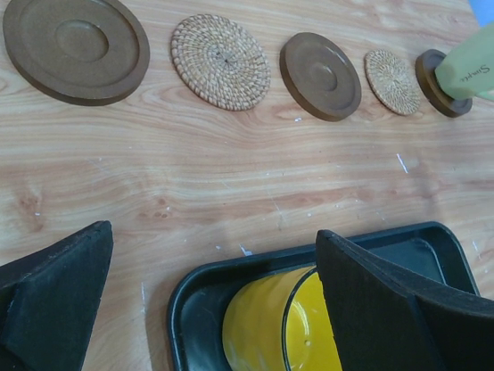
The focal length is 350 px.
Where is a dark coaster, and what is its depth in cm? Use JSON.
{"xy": [75, 42], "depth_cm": 27.6}
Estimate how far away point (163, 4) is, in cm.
33.5
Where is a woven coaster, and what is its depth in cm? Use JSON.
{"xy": [219, 60], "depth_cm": 33.7}
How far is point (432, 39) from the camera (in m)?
0.55
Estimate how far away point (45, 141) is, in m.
0.25
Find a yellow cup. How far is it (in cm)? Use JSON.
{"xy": [278, 345], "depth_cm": 18.9}
